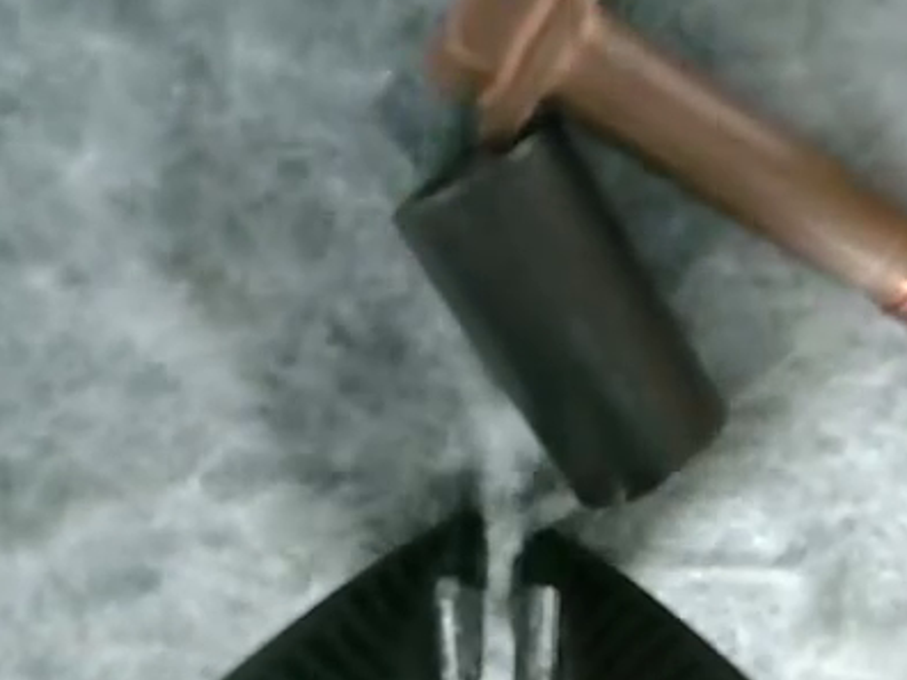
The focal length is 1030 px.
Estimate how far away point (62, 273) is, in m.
0.091
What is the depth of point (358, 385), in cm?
9.5
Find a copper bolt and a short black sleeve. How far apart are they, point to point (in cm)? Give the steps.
Copper bolt: at (718, 159), depth ≈ 8.4 cm
Short black sleeve: at (562, 305), depth ≈ 8.8 cm
Difference in the image plane ≈ 1.7 cm
Depth difference = 8.8 - 8.4 = 0.4 cm
Distance = sqrt(difference in the image plane^2 + depth difference^2) = sqrt(1.7^2 + 0.4^2) = 1.7 cm
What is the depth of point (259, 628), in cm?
10.7
